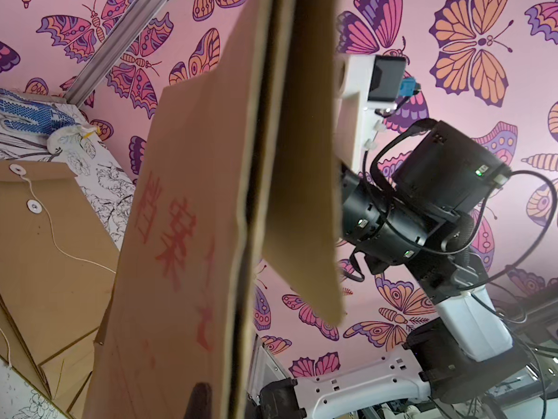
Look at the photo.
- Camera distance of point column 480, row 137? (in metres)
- Approximately 0.740 metres.
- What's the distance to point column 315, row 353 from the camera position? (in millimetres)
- Approximately 874 millimetres.
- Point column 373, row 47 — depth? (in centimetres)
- Approximately 71.4 centimetres.
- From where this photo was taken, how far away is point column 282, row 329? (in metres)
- Approximately 0.869 metres.
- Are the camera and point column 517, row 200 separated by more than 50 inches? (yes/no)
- No.
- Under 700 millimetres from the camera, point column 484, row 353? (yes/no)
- Yes.
